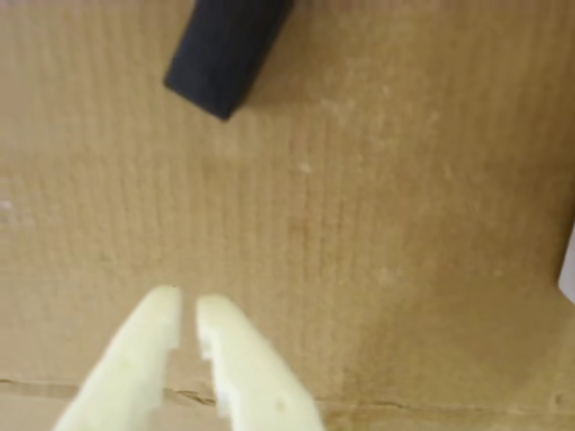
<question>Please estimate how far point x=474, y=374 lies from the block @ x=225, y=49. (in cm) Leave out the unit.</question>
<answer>10.8</answer>
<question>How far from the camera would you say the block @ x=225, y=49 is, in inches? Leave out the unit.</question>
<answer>5.6</answer>
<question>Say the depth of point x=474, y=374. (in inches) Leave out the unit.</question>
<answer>7.7</answer>
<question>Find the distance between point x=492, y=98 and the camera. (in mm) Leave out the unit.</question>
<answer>163</answer>
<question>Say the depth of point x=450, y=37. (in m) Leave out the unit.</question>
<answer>0.159</answer>
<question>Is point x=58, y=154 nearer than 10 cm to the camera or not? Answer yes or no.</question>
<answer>No</answer>
